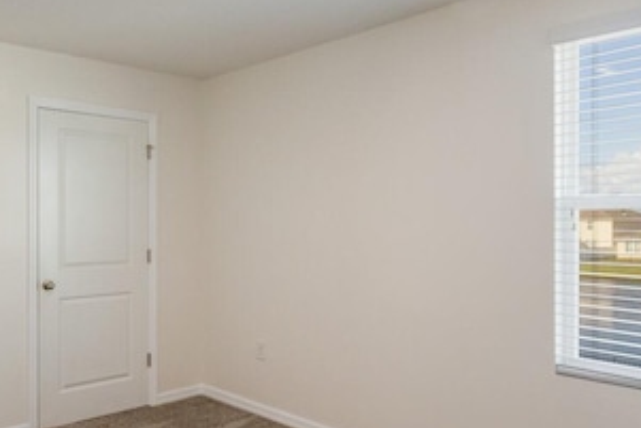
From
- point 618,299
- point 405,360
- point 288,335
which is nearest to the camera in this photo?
point 618,299

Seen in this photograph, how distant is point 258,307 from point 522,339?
182 centimetres

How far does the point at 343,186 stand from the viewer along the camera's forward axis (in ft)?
12.1

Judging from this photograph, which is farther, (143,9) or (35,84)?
(35,84)

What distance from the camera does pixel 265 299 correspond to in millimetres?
4176

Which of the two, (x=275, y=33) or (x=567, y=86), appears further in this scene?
(x=275, y=33)

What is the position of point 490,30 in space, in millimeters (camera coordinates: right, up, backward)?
(772, 856, -3092)

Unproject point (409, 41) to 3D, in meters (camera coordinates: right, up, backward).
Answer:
(0.45, 0.90, -3.40)

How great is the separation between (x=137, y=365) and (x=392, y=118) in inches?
94.8

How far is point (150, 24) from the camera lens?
129 inches

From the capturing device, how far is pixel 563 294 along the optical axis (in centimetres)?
289

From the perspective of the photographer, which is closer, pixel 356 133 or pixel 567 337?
pixel 567 337

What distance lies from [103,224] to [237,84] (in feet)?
4.45

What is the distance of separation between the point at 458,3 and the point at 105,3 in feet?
5.66

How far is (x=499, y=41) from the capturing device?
3.06 meters

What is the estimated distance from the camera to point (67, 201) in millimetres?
3836

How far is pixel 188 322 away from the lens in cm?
454

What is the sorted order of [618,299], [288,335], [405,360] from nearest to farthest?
[618,299] < [405,360] < [288,335]

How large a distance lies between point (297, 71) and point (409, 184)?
44.5 inches

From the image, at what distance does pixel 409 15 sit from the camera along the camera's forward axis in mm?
3367

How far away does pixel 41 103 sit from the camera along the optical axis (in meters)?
3.66

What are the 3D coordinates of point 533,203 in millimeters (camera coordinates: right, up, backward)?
(918, 46, -2948)

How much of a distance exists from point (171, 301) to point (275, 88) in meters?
1.70
